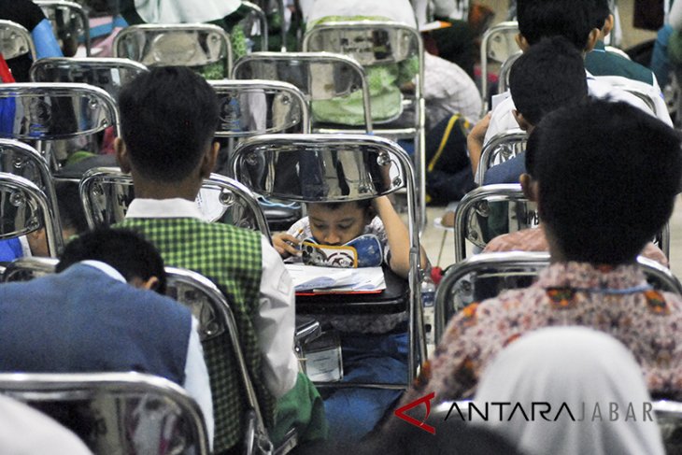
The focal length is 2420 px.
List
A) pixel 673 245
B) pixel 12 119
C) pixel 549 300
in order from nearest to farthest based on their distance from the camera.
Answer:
pixel 549 300
pixel 12 119
pixel 673 245

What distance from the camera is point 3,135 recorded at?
6059 mm

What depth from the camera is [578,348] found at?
159 cm

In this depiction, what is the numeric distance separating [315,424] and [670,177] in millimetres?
1554

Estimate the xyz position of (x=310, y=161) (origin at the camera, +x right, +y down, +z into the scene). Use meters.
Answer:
(-0.06, -0.13, 4.68)

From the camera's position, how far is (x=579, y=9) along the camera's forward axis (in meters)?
6.02

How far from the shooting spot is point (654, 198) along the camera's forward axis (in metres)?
2.52

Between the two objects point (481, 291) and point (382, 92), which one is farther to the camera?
point (382, 92)

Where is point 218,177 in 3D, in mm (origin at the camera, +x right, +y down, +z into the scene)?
(-212, -86, 4184)

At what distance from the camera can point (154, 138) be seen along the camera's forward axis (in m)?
3.73

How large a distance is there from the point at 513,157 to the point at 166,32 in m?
3.31

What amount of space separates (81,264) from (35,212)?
1.66m

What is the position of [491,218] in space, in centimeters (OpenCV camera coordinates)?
(26, -2, 416)

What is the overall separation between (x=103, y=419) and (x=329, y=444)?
108cm

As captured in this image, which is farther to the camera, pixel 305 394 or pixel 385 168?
pixel 385 168

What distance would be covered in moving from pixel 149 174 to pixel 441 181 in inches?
206

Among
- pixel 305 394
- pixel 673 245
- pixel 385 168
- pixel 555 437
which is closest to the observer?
pixel 555 437

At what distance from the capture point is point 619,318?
233cm

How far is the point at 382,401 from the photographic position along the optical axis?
5039 mm

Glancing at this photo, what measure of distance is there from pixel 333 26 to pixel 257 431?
428 centimetres

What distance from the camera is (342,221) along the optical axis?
5.22 m

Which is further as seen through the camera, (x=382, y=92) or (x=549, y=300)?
(x=382, y=92)

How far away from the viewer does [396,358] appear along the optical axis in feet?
17.1
